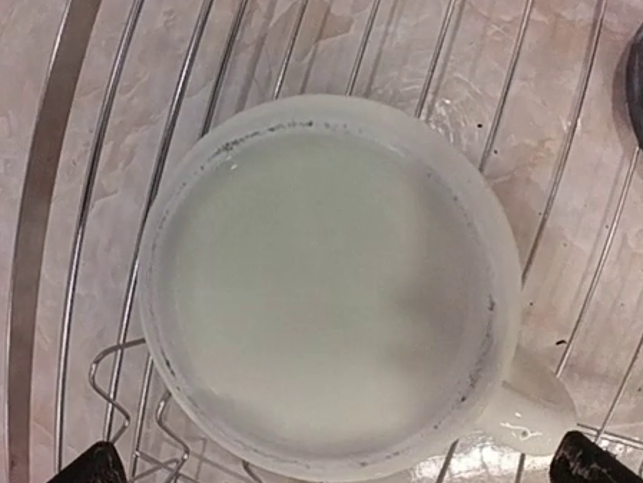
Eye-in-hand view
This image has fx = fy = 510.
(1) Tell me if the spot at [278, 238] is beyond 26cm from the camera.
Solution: Nope
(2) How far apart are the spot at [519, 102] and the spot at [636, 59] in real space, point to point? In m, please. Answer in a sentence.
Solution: The real-world distance between the spot at [519, 102] and the spot at [636, 59] is approximately 0.058m.
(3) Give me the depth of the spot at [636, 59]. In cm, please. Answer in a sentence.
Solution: In camera coordinates, the spot at [636, 59] has a depth of 15.8cm.
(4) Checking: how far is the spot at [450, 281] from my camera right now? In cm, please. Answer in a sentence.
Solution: The spot at [450, 281] appears at a camera distance of 11.1cm.
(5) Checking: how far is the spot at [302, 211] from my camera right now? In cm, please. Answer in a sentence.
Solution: The spot at [302, 211] has a depth from the camera of 11.8cm.
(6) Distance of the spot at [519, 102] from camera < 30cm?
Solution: Yep
